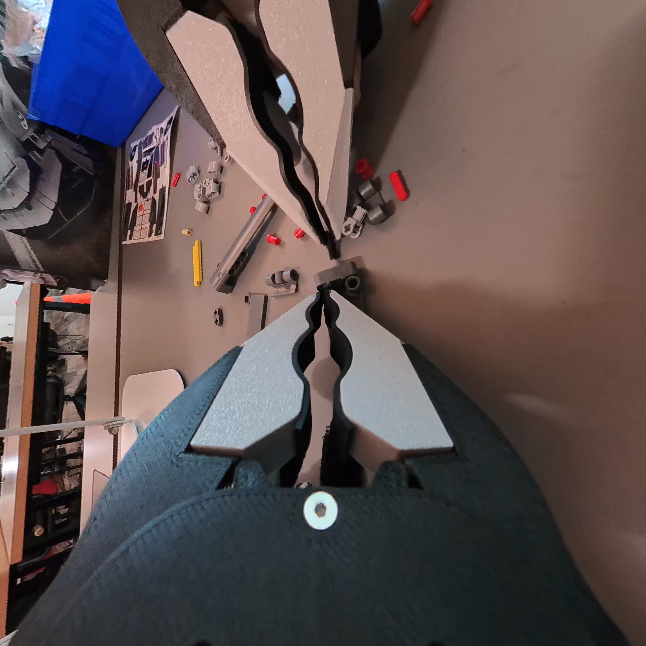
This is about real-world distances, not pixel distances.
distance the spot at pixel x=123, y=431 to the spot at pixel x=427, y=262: 39.5 centimetres
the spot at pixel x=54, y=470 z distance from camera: 307.5 centimetres
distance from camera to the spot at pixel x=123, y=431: 33.4 centimetres
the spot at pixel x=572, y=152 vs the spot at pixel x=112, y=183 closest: the spot at pixel x=572, y=152
